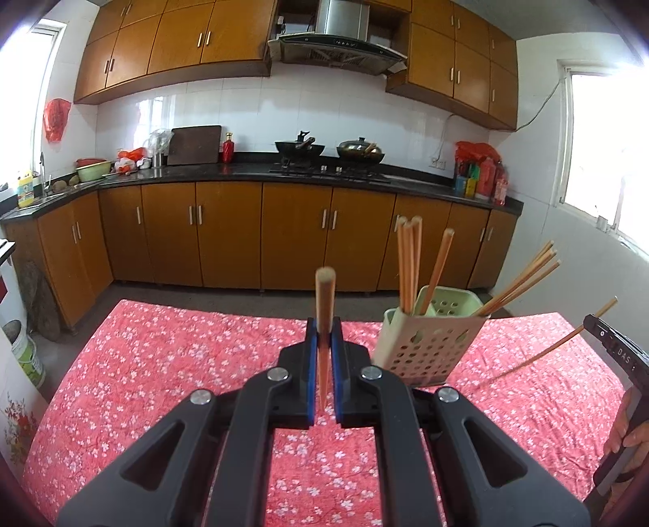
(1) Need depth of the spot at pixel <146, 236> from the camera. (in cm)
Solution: 128
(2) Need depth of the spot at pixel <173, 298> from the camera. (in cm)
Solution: 141
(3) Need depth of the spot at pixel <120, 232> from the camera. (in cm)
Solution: 123
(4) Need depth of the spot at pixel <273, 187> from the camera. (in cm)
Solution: 129
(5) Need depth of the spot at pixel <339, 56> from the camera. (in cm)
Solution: 122
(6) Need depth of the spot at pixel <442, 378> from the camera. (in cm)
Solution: 33
